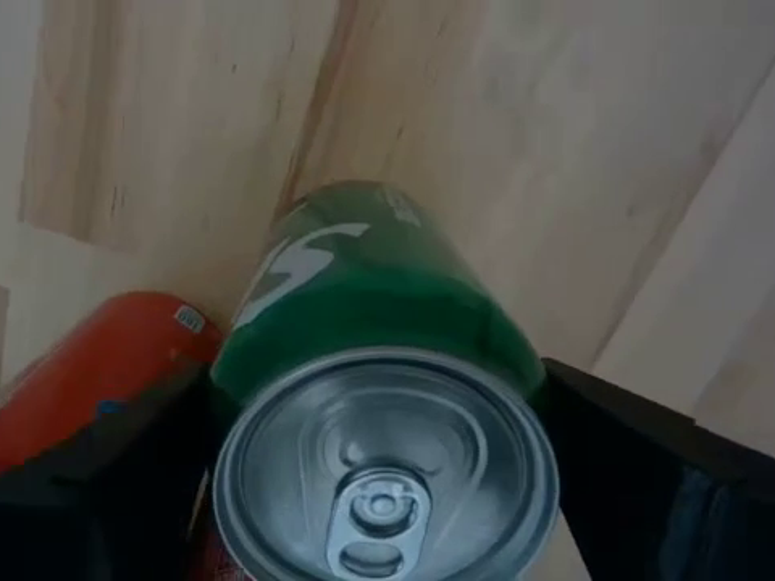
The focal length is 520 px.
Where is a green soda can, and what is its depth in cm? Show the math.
Position in the image: (385, 483)
Opposite edges: (213, 381), (543, 381)
Apparent size = 543 - 213 = 330 px
Real size ≈ 5.5 cm
Distance = focal length × real size / apparent size = 520 × 5.5 / 330 = 8.7 cm
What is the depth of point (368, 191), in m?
0.166
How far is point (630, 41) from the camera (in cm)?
16.8
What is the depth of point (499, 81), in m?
0.173
